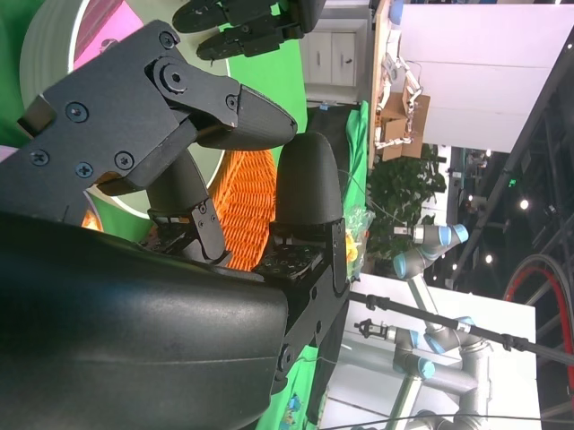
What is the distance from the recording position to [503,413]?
1.60 m

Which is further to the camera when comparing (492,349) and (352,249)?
(492,349)

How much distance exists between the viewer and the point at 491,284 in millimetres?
5936

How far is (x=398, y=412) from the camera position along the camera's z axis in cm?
134.1

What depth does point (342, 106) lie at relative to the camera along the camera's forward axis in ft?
4.68

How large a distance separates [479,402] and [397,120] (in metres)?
1.71

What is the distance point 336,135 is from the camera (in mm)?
1332

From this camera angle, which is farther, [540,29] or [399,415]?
[540,29]

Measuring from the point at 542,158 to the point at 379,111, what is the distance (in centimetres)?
446.8

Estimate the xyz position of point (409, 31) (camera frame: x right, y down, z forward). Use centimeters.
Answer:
(77.6, -120.0, 227.7)

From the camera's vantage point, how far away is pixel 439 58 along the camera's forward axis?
2.35 m

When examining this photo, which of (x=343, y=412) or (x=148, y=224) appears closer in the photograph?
(x=148, y=224)

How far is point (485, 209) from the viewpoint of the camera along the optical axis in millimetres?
6081

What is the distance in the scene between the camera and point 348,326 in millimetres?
1613

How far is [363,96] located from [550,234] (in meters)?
4.28

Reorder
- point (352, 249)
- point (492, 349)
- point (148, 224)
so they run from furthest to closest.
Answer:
point (492, 349), point (352, 249), point (148, 224)

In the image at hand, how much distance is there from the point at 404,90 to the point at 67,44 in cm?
244.5

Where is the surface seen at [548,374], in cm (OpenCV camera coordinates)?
(277.1, 173.9, 372.6)

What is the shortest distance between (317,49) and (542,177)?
15.745ft

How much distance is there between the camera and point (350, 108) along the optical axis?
141.1cm

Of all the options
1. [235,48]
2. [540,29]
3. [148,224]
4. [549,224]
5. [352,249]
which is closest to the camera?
[235,48]

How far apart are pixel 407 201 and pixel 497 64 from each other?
2.62 meters

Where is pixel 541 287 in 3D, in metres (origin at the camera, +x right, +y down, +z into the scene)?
(3.831, 1.124, 5.295)
